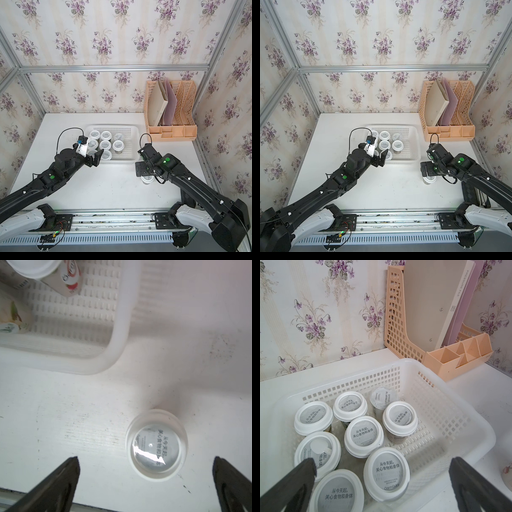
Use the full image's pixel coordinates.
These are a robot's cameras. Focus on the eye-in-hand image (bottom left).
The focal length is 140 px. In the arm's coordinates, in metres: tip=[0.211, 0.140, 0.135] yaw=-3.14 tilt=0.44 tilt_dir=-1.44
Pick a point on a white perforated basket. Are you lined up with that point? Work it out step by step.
White perforated basket: at (121, 342)
Where the gripper would land: (146, 433)
Offset right in the image ≈ -0.021 m
Offset up in the image ≈ 0.084 m
Image right, in the arm's axes = (cos(yaw), sin(yaw)) = (cos(-3.14), sin(-3.14)) = (-1.000, -0.002)
Image up, in the arm's axes = (-sin(yaw), cos(yaw)) = (0.002, -1.000)
Move = offset right × image right + offset up × image up = -0.021 × (-1.000, -0.002) + 0.084 × (0.002, -1.000) = (0.021, -0.084) m
Target = tip + move = (0.211, 0.140) + (0.021, -0.084) = (0.232, 0.056) m
Distance to move = √(0.021² + (-0.084)²) = 0.087 m
Lined up (within 0.02 m)? 0.087 ≥ 0.02, so no
